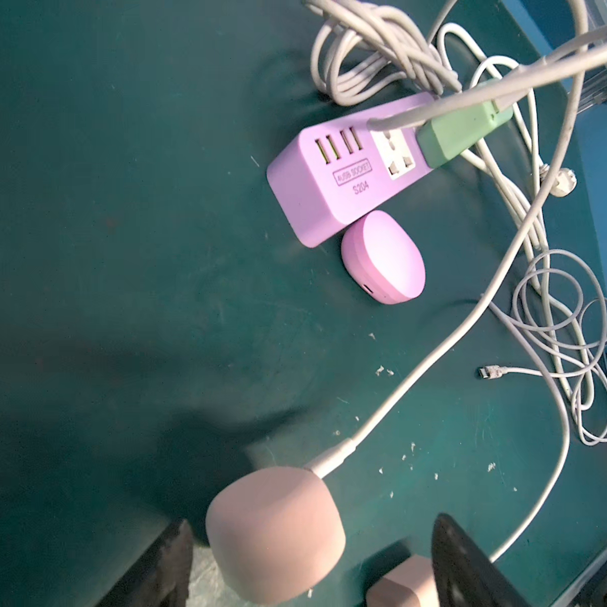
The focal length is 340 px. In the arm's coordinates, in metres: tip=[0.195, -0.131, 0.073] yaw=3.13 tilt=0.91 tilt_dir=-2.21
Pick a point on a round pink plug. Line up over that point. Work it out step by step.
Round pink plug: pixel (277, 534)
Spot straight below the gripper: (267, 505)
Offset right in the image ≈ 0.001 m
Offset up in the image ≈ -0.007 m
Image right, in the arm's axes = (cos(yaw), sin(yaw)) = (cos(3.13), sin(3.13)) = (-1.000, 0.012)
Image up, in the arm's axes = (-sin(yaw), cos(yaw)) = (-0.012, -1.000)
Move = offset right × image right + offset up × image up = 0.001 × (-1.000, 0.012) + (-0.007) × (-0.012, -1.000) = (-0.001, 0.007) m
Target = tip + move = (0.195, -0.131) + (-0.001, 0.007) = (0.194, -0.124) m
Distance to move = √((-0.001)² + 0.007²) = 0.007 m
Lined up to begin with (within 0.02 m)? 0.007 < 0.02, so yes
